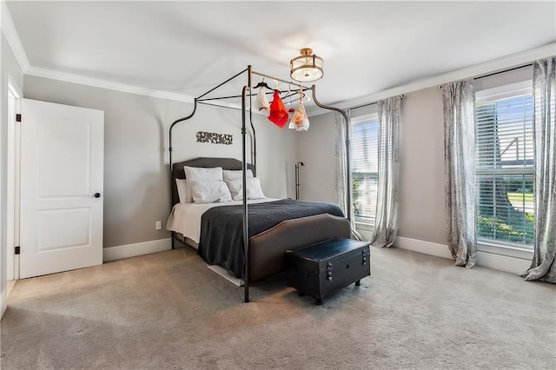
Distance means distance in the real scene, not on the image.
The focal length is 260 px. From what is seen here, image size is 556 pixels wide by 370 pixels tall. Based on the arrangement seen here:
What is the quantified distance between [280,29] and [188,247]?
118 inches

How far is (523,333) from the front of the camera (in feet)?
5.90

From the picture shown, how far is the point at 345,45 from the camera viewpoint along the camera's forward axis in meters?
2.63

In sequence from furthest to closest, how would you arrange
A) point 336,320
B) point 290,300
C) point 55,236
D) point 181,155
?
1. point 181,155
2. point 55,236
3. point 290,300
4. point 336,320

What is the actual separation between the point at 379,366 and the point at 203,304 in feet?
4.67

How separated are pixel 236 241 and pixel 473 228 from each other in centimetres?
287

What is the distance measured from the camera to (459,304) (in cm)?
222

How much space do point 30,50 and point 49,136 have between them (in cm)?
88

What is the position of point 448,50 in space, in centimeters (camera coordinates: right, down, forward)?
(179, -141, 277)

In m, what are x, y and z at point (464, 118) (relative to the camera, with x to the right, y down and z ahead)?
(2.27, -0.81, 3.22)

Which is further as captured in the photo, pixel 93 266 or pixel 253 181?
pixel 253 181

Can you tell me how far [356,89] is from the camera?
4.03 m

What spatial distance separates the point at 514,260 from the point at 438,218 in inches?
34.4

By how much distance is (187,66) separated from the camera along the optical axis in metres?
3.07

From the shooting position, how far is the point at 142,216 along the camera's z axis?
3785 mm

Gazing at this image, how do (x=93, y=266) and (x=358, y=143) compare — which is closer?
(x=93, y=266)

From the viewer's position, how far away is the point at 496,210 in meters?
3.12

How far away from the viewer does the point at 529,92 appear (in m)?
2.85

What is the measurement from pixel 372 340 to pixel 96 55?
359 cm

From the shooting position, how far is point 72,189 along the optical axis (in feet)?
10.2

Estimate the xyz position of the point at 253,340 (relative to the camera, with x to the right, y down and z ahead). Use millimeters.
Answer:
(-164, 1027, 1750)

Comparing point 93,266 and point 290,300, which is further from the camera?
point 93,266

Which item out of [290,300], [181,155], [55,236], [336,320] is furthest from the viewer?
[181,155]
